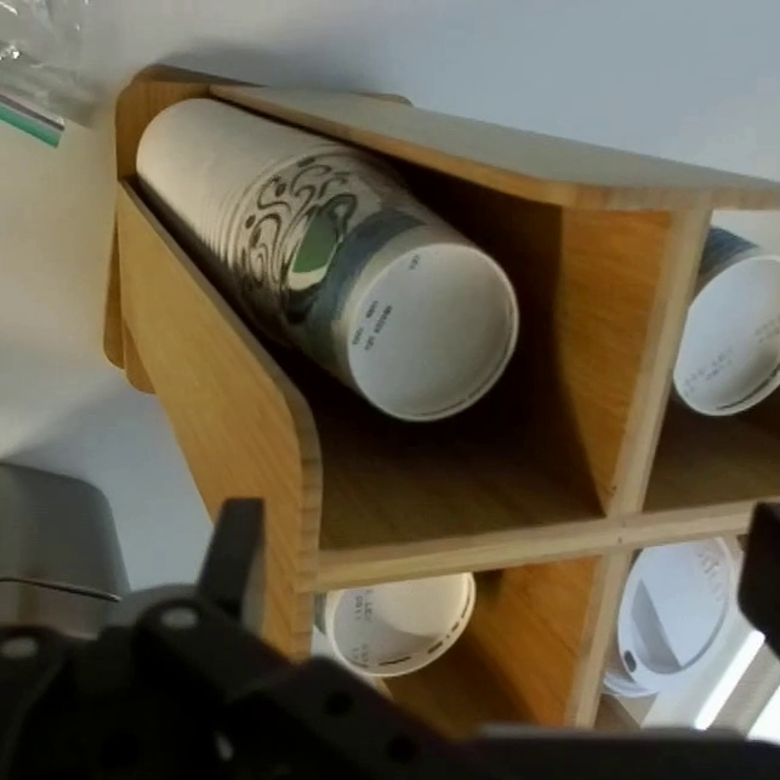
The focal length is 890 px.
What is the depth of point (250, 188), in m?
0.37
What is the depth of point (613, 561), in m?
0.30
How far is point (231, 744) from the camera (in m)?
0.10
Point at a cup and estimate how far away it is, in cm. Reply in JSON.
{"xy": [752, 307], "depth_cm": 32.1}
